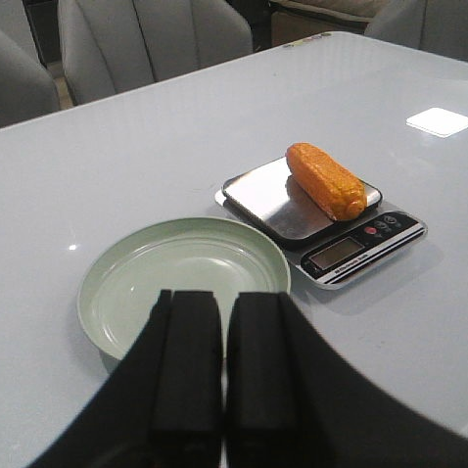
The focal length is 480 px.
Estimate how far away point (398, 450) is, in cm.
6.0
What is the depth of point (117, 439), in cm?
6.6
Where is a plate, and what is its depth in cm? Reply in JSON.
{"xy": [222, 257], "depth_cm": 50.3}
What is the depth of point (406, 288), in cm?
46.0
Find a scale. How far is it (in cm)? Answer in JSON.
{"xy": [332, 252], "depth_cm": 47.3}
